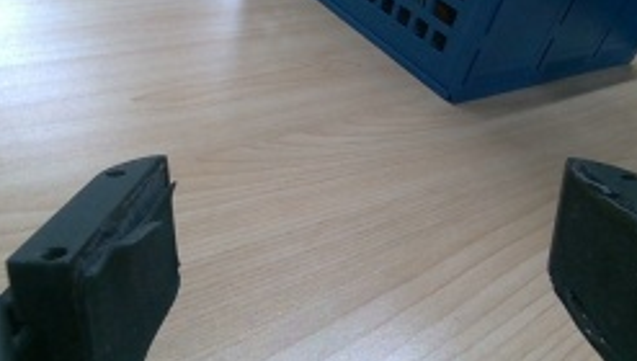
What's the camera depth reading for the point at (370, 274)? (Unit: centimeters) Answer in JSON. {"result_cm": 23.5}
What's the camera depth reading for the point at (19, 266)? (Unit: centimeters) Answer in JSON. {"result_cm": 7.0}
What's the camera depth reading for the point at (145, 11)? (Unit: centimeters) Answer in JSON. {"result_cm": 36.9}
What's the camera depth reading for the point at (488, 349)? (Unit: centimeters) Answer in JSON. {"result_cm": 21.7}
What's the camera depth reading for the point at (21, 112)? (Unit: centimeters) Answer in JSON. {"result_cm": 26.5}
What's the camera depth reading for the point at (189, 153)? (Unit: centimeters) Answer in JSON. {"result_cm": 27.0}
